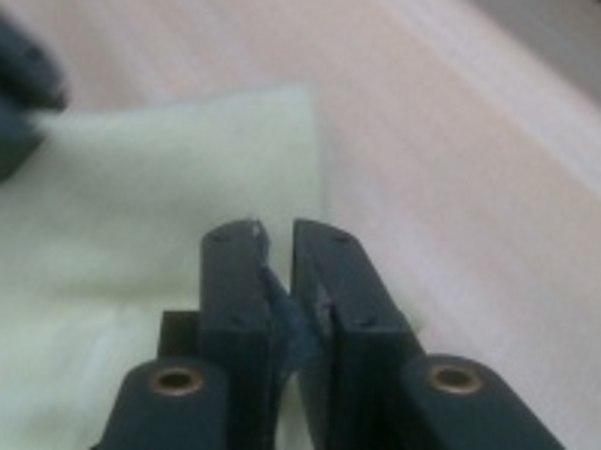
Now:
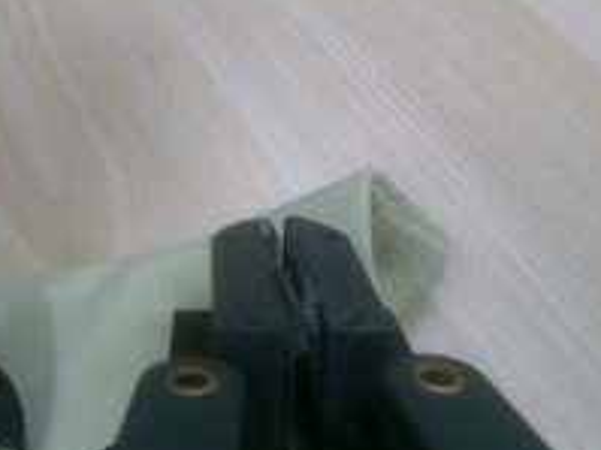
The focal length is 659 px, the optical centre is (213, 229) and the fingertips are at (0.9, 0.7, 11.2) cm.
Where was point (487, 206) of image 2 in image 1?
[419, 255]
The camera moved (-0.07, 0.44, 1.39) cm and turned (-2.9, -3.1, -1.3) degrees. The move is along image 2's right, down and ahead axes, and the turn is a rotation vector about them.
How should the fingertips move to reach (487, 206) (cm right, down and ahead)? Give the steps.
In image 1: (419, 255)
Lens distortion: small
Corrected for the turn = (419, 255) rotated by (2.9, 3.1, 1.3) degrees = (458, 227)
Disparity in x = 458 - 487 = -29 px
Pixels from centre = 458 - 213 = 245 px
Depth = (focal length · move right - pixels from centre · move ahead) / disparity = (659 · (-0.07) - 245 · 1.39) / (-29) = (-46.13 - 340.55) / (-29) = -386.68 / (-29) = 13.3 cm
Right of the camera = (x - centre x) · depth / focal length = (487 - 213) · 13.3 / 659 = 5.5 cm
Down from the camera = (y - centre y) · depth / focal length = (206 - 229) · 13.3 / 659 = -0.5 cm
Offset = (right, down, depth) - fingertips = (5.5, -0.5, 13.3) - (0.9, 0.7, 11.2) = (4.6, -1.2, 2.1) cm
Between the fingers? no
